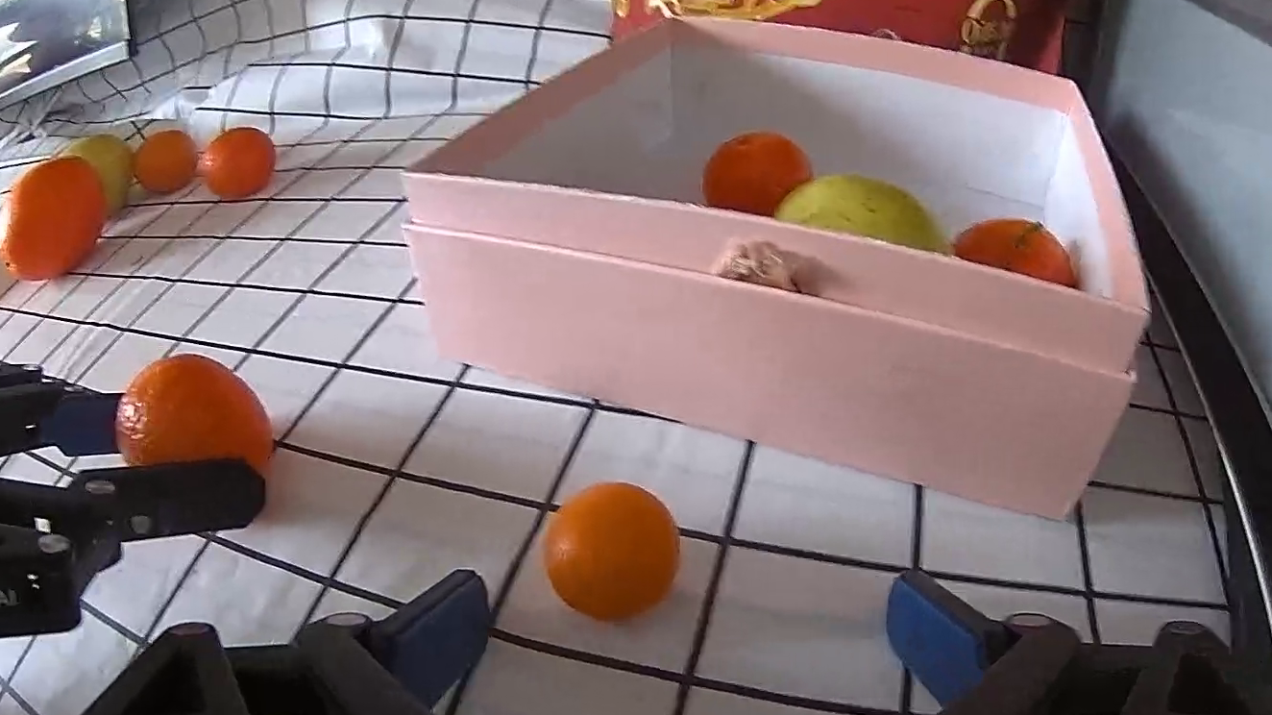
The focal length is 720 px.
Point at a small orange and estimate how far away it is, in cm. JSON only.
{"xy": [614, 549], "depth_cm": 14.6}
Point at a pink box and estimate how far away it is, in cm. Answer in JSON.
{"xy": [772, 350], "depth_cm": 17.5}
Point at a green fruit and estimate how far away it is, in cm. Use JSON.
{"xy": [105, 167], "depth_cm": 33.3}
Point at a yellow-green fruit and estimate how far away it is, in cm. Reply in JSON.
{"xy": [859, 212], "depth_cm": 18.2}
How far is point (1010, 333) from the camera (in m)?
0.15
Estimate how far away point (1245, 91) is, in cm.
15.9
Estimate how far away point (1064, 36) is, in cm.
29.1
